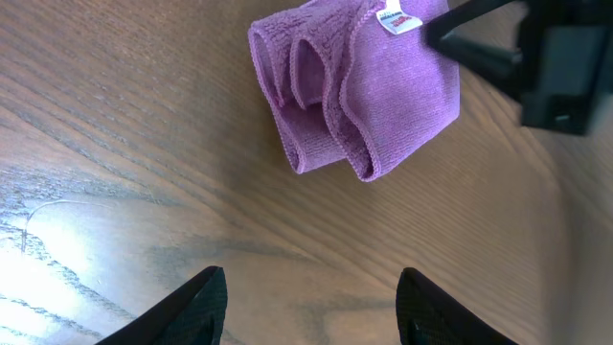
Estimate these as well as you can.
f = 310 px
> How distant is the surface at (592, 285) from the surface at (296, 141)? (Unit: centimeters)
~46.0 centimeters
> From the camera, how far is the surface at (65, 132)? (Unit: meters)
~0.168 meters
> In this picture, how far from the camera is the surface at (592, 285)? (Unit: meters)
~0.401 meters
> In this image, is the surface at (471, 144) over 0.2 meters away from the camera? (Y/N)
Y
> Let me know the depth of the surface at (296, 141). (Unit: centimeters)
~19.7 centimeters
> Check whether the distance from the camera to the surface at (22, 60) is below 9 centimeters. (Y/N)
N
